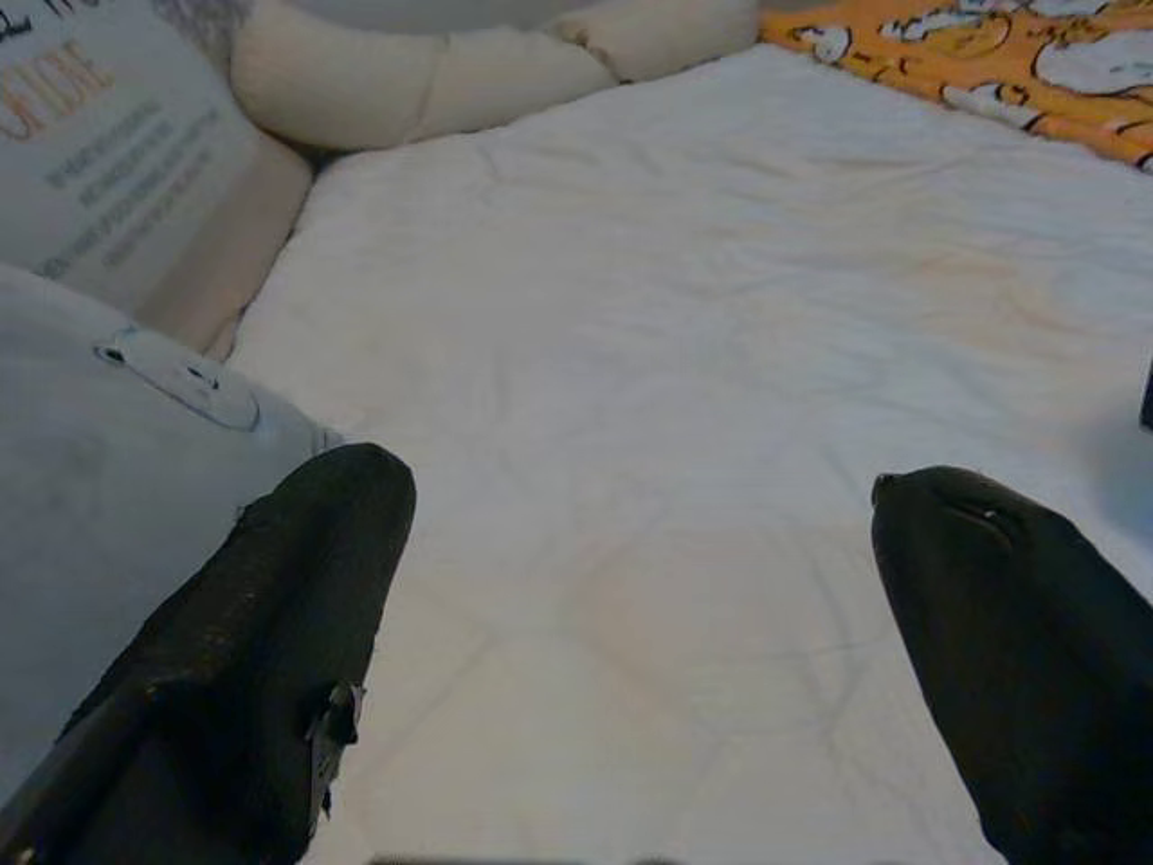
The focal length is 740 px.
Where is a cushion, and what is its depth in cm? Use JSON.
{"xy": [694, 27], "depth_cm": 104.3}
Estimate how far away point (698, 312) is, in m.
0.541
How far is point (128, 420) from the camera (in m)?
0.326
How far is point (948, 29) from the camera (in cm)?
91.8
